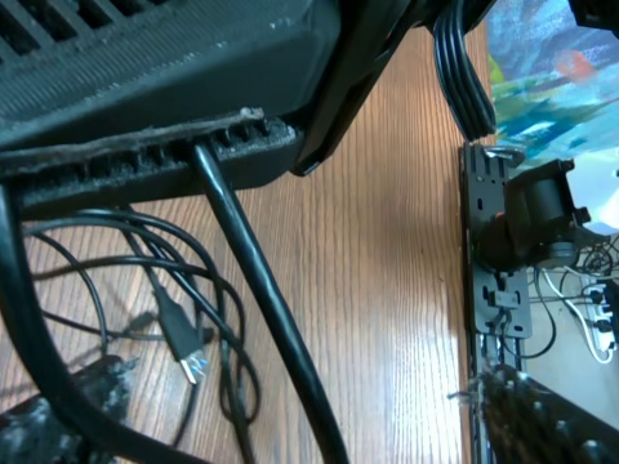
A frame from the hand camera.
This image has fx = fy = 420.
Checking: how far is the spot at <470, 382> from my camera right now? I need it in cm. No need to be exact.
46 centimetres.
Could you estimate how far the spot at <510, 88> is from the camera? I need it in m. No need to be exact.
1.04 metres.
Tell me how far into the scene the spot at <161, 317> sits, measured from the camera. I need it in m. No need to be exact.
0.42 metres.
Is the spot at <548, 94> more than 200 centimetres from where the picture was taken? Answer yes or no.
No.
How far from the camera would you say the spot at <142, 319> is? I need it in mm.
420 millimetres.
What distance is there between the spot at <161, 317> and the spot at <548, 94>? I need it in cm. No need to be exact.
107 centimetres.
